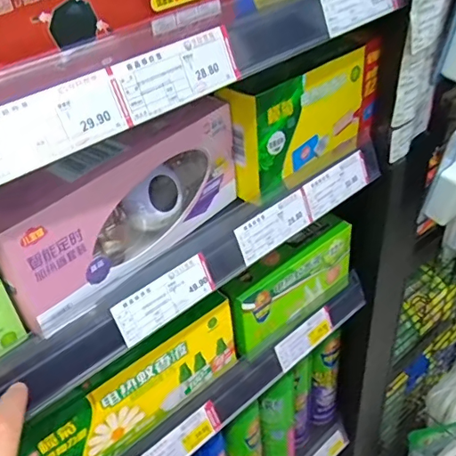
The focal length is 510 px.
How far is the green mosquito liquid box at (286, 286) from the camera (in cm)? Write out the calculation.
Edges: (233, 323), (351, 233)
Actual size: about 18.0 cm
Apparent size = sqrt((351 - 233)^2 + (323 - 233)^2) = 148 px
Distance = focal length * actual size / apparent size = 510 * 18.0 / 148 = 62.0 cm
